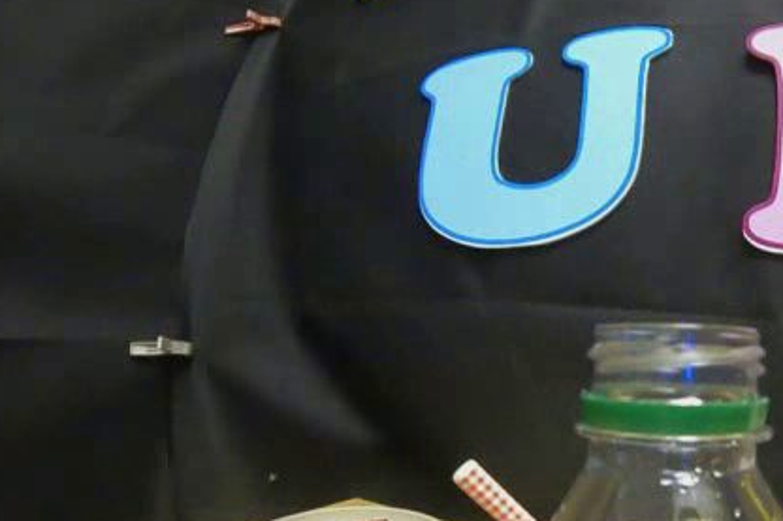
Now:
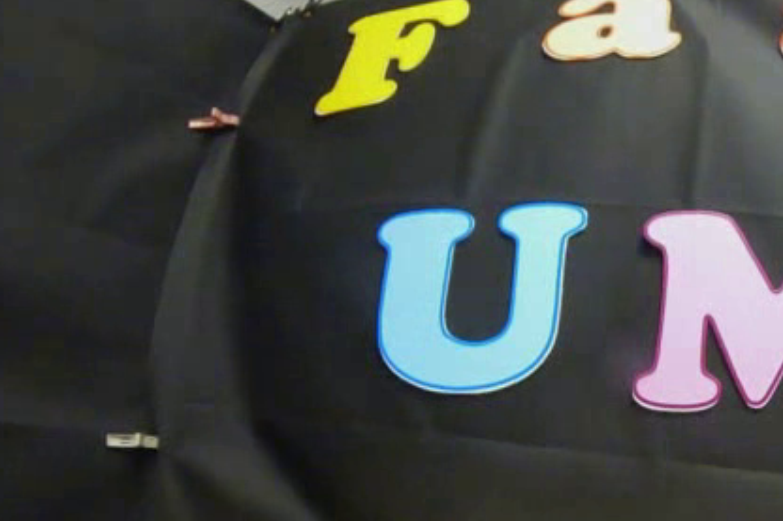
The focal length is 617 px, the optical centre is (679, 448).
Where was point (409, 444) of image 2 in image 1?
[463, 322]
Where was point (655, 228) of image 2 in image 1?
[762, 40]
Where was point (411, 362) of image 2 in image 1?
[457, 215]
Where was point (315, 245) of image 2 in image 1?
[355, 117]
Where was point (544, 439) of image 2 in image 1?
[628, 299]
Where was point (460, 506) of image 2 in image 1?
[528, 397]
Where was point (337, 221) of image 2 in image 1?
[379, 85]
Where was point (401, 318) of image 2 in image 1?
[447, 169]
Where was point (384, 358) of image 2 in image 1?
[426, 215]
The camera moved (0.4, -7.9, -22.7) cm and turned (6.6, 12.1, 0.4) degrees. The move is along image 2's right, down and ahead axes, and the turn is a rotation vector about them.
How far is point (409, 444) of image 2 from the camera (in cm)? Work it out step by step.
Match in image 1: (463, 322)
Lens distortion: too large to triangulate
Depth by eye ≈ 82.4 cm
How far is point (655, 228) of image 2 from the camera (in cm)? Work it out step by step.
Match in image 1: (762, 40)
Lens distortion: too large to triangulate
Depth by eye ≈ 78.0 cm
